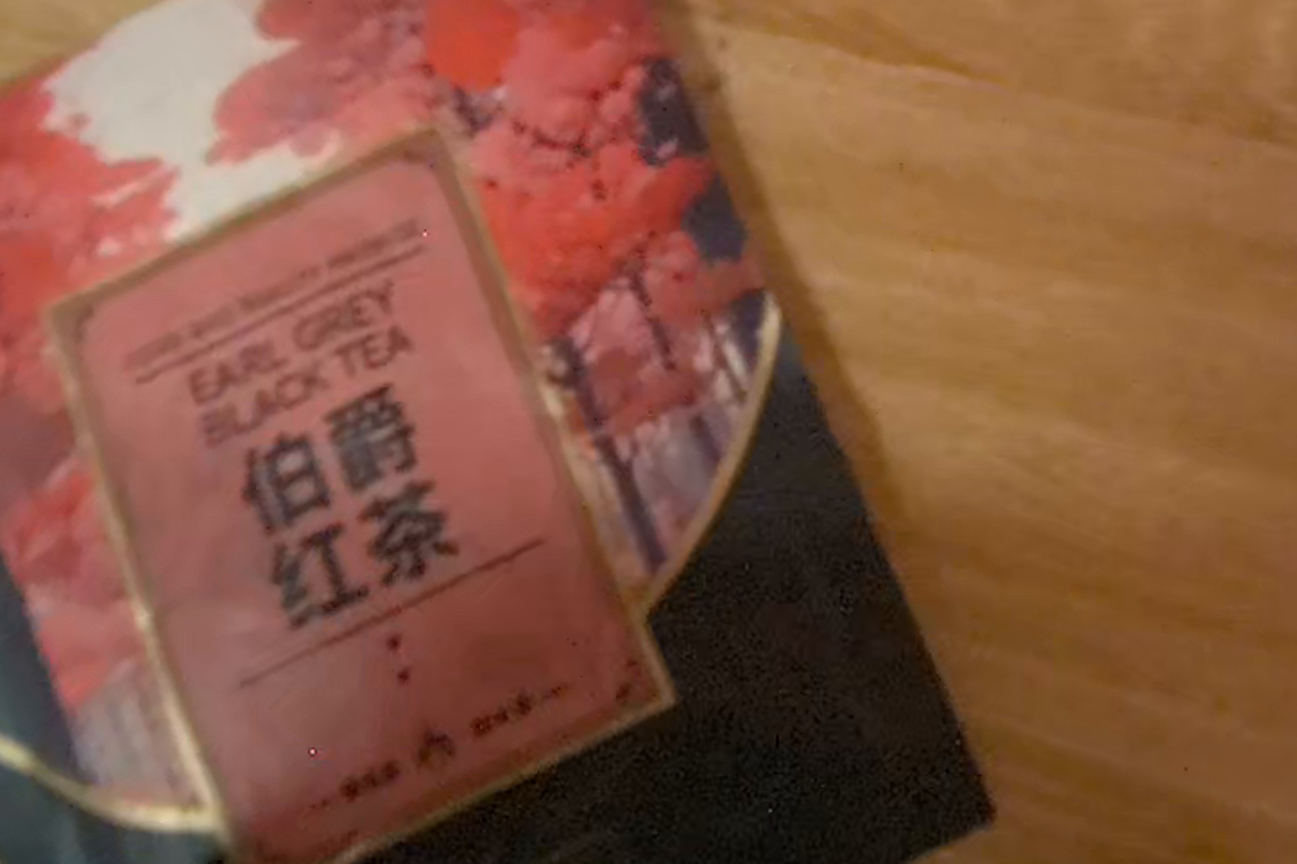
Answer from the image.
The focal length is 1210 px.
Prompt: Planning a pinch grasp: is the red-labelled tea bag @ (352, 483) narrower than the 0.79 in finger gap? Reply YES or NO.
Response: NO.

